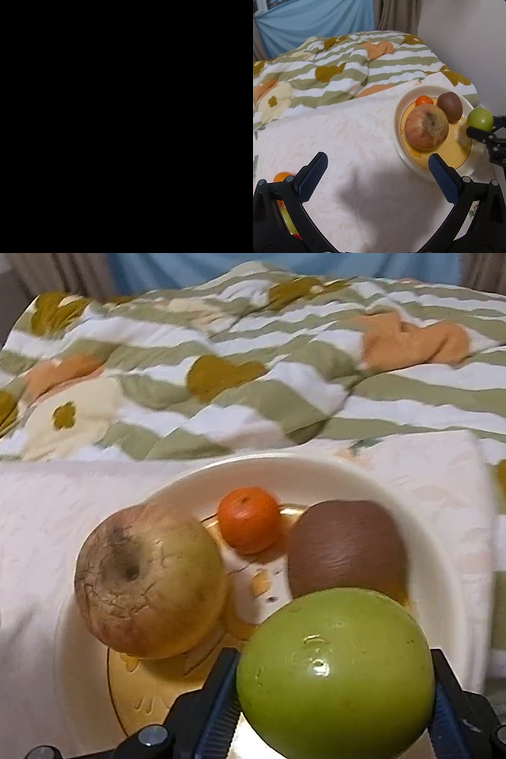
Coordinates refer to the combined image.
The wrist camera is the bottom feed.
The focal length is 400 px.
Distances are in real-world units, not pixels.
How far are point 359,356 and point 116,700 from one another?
63.3cm

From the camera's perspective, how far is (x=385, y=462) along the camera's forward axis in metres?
0.25

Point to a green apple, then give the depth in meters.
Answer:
(335,680), 0.083 meters

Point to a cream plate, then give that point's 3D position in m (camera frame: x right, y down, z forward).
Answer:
(393,500), at (0.068, -0.004, 0.184)

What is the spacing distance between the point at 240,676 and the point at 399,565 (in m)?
0.10

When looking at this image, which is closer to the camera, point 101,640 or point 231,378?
point 101,640

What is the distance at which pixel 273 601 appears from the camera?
0.648ft

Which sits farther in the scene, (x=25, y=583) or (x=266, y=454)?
(x=25, y=583)

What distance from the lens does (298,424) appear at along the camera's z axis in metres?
0.56

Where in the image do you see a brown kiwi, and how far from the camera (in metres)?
[348,549], 0.161 metres

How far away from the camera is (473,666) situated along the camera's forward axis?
5.33 inches

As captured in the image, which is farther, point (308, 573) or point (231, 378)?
point (231, 378)

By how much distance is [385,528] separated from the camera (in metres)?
0.16

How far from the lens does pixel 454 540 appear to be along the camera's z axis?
18.6cm

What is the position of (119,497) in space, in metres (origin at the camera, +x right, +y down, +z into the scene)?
(-0.103, -0.009, 0.294)

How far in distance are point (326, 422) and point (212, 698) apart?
1.794 feet

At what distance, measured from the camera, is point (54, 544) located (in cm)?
28.3

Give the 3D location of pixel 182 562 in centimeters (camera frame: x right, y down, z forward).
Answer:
(-2.9, 2.2, 15.8)

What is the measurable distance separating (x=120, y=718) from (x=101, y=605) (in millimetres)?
66

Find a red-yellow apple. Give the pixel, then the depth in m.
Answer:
(149, 580), 0.155 m

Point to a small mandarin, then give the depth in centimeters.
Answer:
(249, 519), 20.3 centimeters

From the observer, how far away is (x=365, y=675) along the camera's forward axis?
8.2cm
